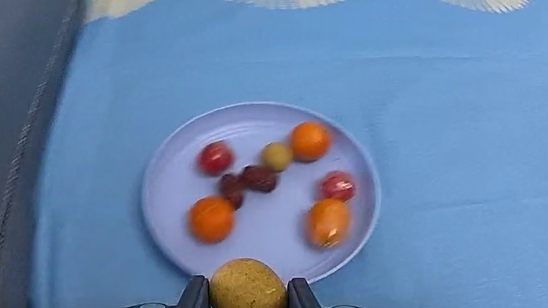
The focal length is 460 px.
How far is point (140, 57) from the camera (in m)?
0.54
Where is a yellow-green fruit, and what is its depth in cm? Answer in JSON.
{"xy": [249, 300], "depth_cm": 13.9}
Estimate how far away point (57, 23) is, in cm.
51.2
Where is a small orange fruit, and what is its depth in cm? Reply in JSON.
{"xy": [210, 216], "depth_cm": 36.3}
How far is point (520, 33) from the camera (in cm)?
56.4
